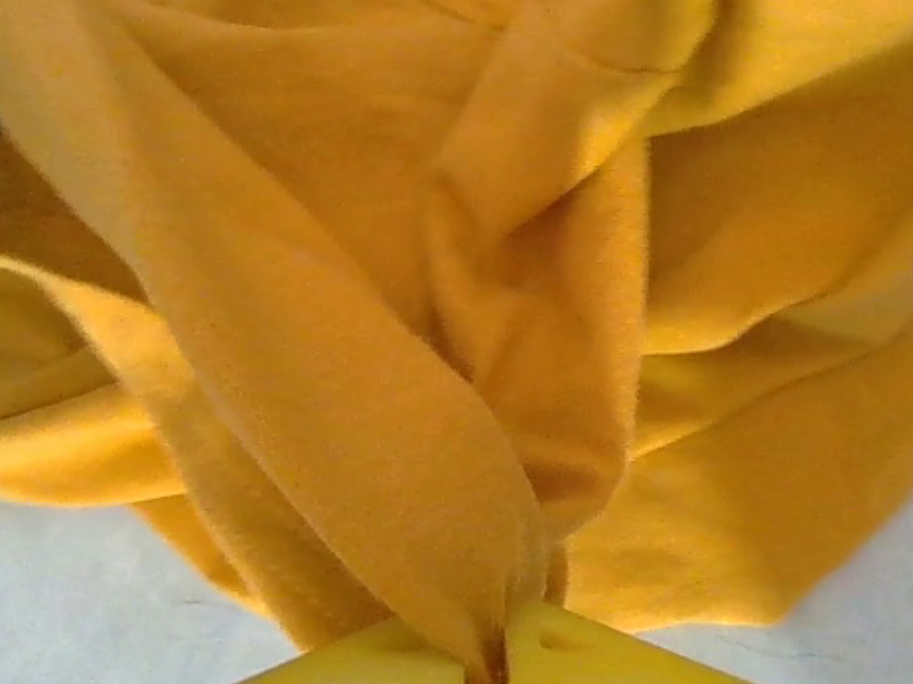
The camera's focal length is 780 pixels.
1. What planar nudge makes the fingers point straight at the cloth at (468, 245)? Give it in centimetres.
0.3 centimeters to the left, 2.8 centimeters up.
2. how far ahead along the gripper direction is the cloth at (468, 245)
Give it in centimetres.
About 6.5 centimeters.
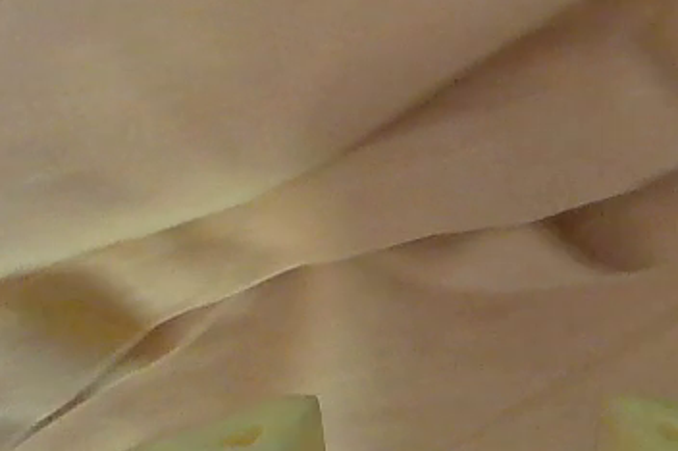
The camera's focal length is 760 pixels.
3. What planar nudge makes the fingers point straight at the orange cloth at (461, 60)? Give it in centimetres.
0.1 centimeters to the right, 2.3 centimeters up.
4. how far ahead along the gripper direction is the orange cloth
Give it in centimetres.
About 7.3 centimeters.
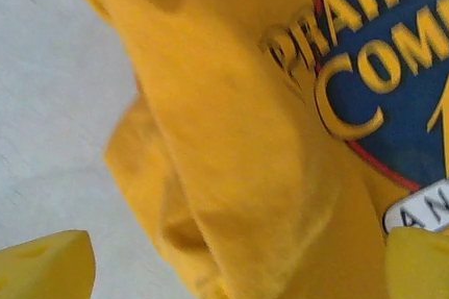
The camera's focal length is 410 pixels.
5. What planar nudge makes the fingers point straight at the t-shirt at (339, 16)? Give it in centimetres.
4.8 centimeters to the right, 2.2 centimeters up.
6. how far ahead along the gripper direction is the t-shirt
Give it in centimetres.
About 12.0 centimeters.
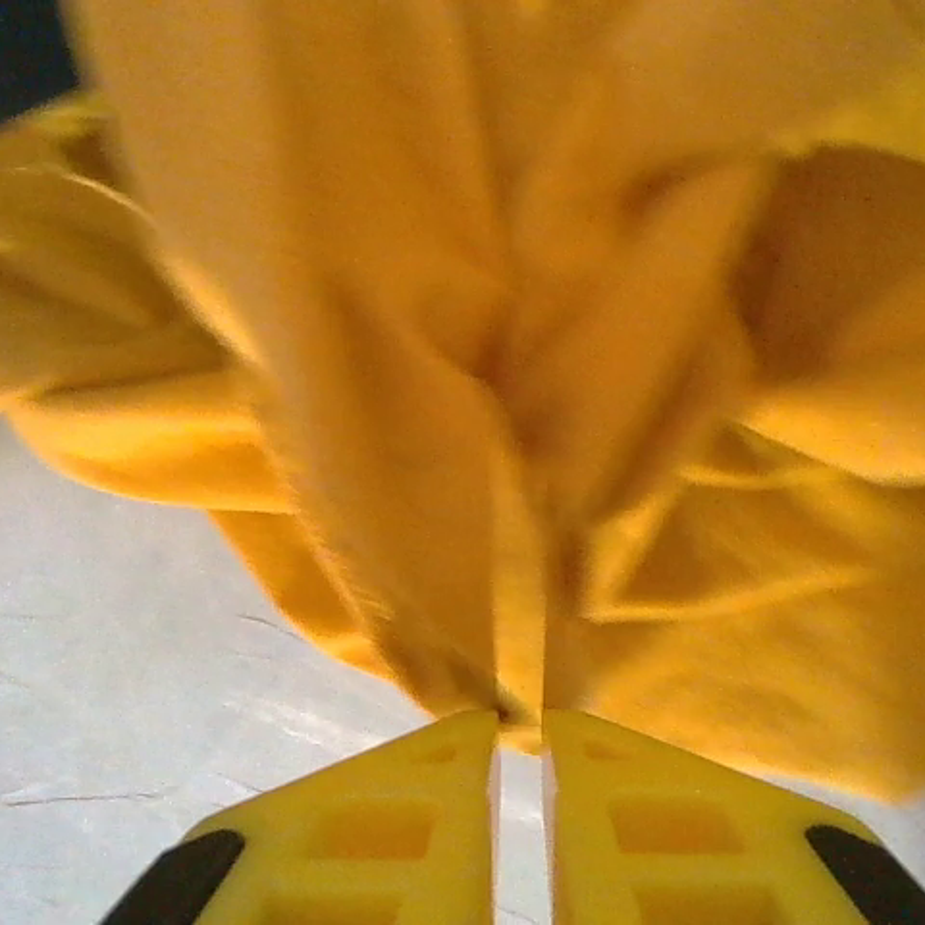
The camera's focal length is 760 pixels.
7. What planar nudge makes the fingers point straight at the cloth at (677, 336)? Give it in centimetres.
2.4 centimeters to the right, 4.0 centimeters up.
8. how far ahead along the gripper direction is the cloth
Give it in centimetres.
About 4.3 centimeters.
